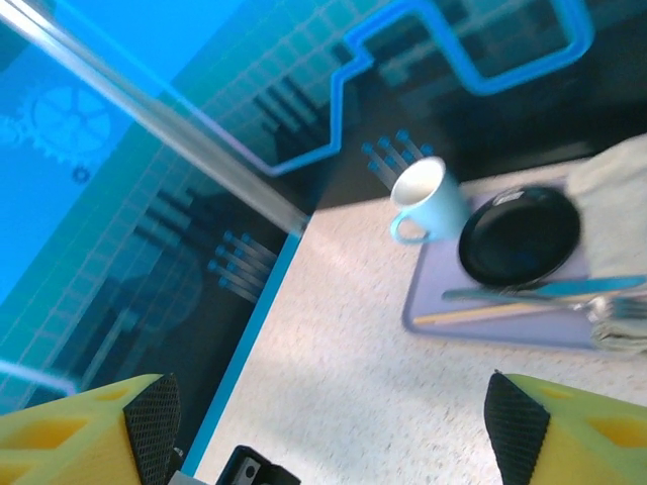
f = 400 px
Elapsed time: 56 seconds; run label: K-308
What side-to-side motion aligns the claw with the pale blue mug at <430, 199>? right by 0.132 metres
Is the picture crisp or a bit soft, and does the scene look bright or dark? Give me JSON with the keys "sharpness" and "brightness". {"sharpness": "a bit soft", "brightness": "bright"}
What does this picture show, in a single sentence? It shows a gripper's view of a speckled tabletop with a mug, a black dish and utensils gathered on and around a purple tray, next to blue and black patterned panels.
Estimate the distance between the fingertips and the wooden stick at <485, 313>. 0.427 metres
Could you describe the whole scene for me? A light speckled surface holds a pale purple tray with a black dish, a light blue mug and some utensils on and around it, and a pale cloth lies at the right. Behind and to the left are dark and blue panels with printed designs such as gears and lines. Two yellow gripper fingers with dark textured pads reach in from the bottom corners.
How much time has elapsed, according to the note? The elapsed time is 56 seconds.
